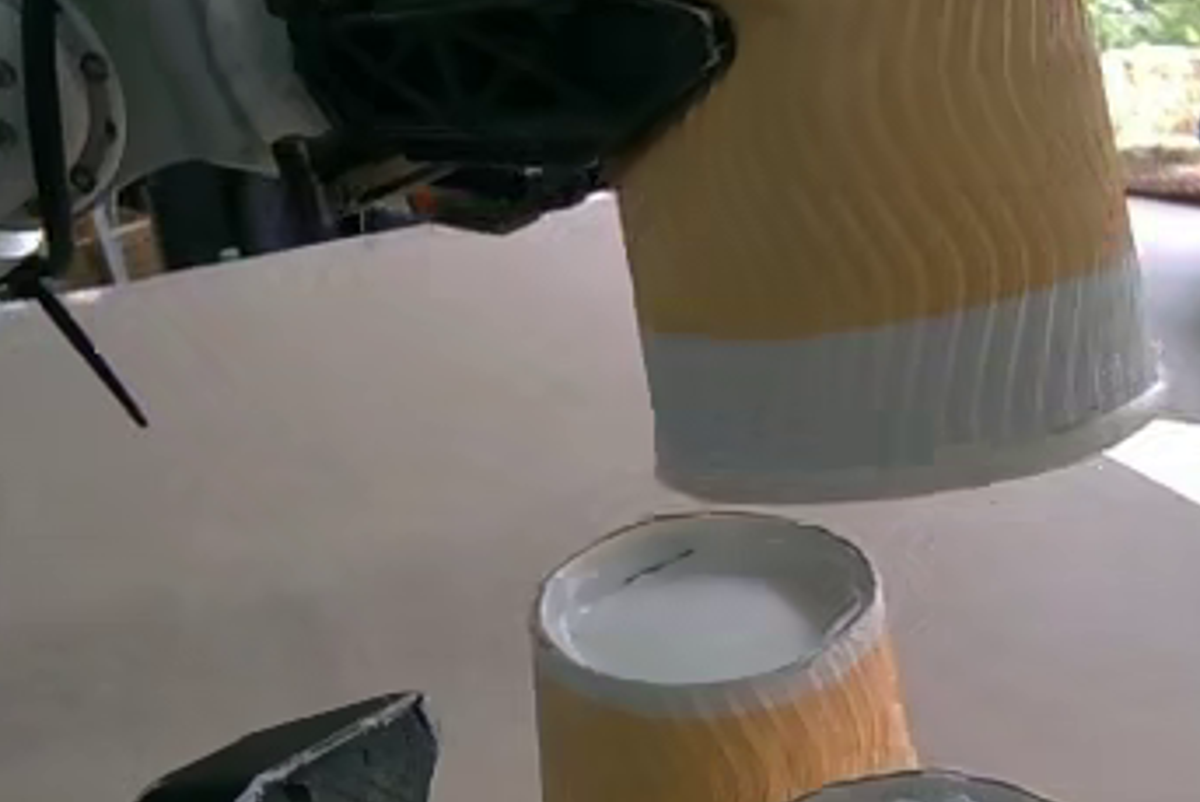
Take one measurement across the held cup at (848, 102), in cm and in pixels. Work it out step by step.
True size ~ 6.1 cm
Edges: (670, 130), (1099, 64)
Size in pixels = sqrt((1099 - 670)**2 + (130 - 64)**2) = 434 px
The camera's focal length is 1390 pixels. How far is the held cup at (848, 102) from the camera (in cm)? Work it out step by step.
Depth = focal length * true size / size in pixels = 1390 * 6.1 / 434 = 19.5 cm
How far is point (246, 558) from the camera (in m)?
0.412
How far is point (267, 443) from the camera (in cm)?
48.6
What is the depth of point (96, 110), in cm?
26.8
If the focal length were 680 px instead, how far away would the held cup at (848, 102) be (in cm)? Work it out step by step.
Depth = focal length * true size / size in pixels = 680 * 6.1 / 434 = 9.6 cm
